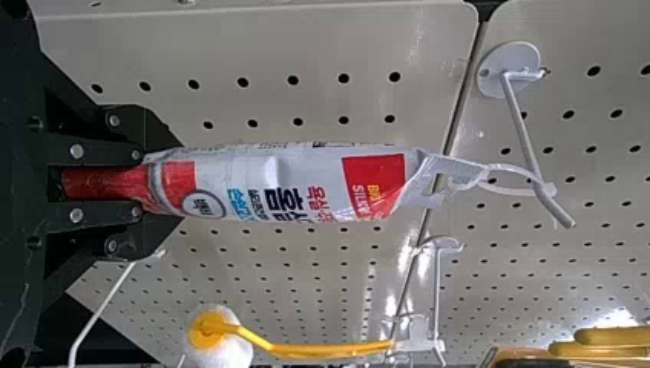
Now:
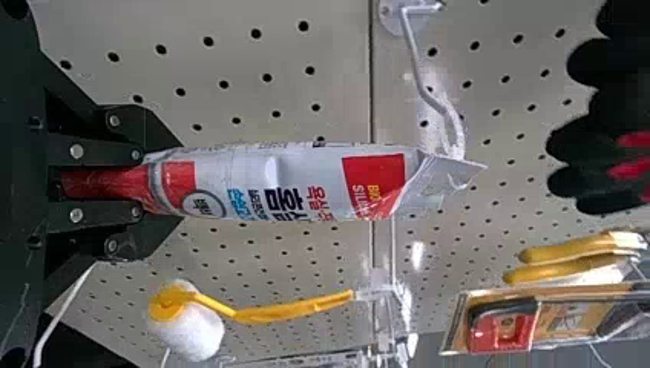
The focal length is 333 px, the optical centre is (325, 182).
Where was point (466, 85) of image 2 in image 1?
[547, 150]
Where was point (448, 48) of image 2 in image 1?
[537, 114]
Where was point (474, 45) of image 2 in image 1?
[568, 114]
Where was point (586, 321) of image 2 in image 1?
out of view
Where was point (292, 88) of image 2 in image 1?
[366, 132]
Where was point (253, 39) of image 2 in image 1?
[339, 83]
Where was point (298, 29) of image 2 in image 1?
[388, 79]
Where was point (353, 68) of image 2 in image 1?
[434, 121]
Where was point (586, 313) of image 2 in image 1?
out of view
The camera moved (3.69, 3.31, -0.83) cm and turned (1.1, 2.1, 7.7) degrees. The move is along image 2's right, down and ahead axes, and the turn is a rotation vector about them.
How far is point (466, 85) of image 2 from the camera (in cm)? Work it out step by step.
Match in image 1: (547, 150)
Lens distortion: small
Corrected for the turn = (547, 150) rotated by (-1.1, -2.1, -7.7) degrees = (524, 129)
Disparity in x = 524 − 466 = 58 px
Pixels from centre = 524 − 325 = 199 px
Depth = (focal length × move right − pixels from centre × move ahead) / disparity = (333 × 3.69 − 199 × (-0.83)) / 58 = (1228.77 − (-165.17)) / 58 = 1393.94 / 58 = 24.0 cm
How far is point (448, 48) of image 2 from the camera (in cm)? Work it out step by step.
Match in image 1: (537, 114)
Lens distortion: small
Corrected for the turn = (537, 114) rotated by (-1.1, -2.1, -7.7) degrees = (509, 96)
Disparity in x = 509 − 448 = 61 px
Pixels from centre = 509 − 325 = 184 px
Depth = (focal length × move right − pixels from centre × move ahead) / disparity = (333 × 3.69 − 184 × (-0.83)) / 61 = (1228.77 − (-152.72)) / 61 = 1381.49 / 61 = 22.6 cm
